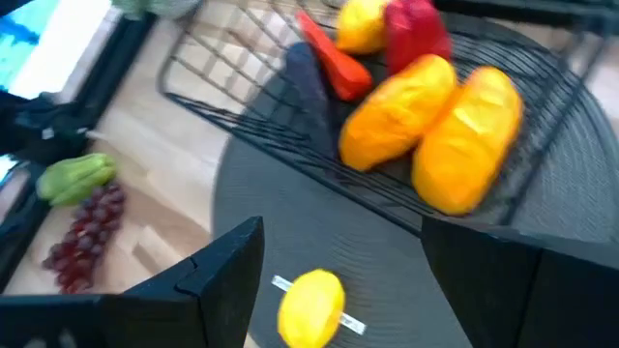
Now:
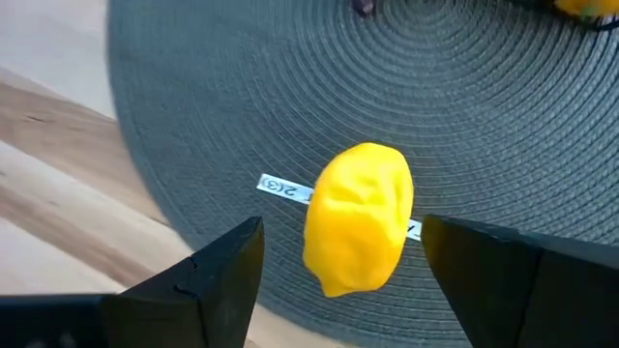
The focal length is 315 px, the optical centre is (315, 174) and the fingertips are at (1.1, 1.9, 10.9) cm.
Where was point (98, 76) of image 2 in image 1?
[204, 208]
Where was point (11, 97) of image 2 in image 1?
[155, 208]
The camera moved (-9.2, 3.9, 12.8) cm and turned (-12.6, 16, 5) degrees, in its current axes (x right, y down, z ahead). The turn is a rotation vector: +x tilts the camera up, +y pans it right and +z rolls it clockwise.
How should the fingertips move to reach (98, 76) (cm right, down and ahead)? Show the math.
In image 1: (204, 208)
Lens distortion: small
Corrected for the turn = (204, 208) rotated by (12.6, -16, -5) degrees = (92, 153)
Shift in y = 153 - 76 = 77 px
Pixels from centre = 153 - 174 = -21 px
Depth = (focal length * move down - pixels from centre * move ahead) / shift = (315 * 3.9 - (-21) * 12.8) / 77 = (1228.5 - (-268.8)) / 77 = 1497.3 / 77 = 19.4 cm
Right of the camera ~ -13.5 cm
Down from the camera ~ -6.1 cm
From the fingertips = (right, down, depth) - fingertips = (-13.5, -6.1, 19.4) - (1.1, 1.9, 10.9) = (-14.6, -8.0, 8.5) cm
Would closing now pinch that exact spot? no
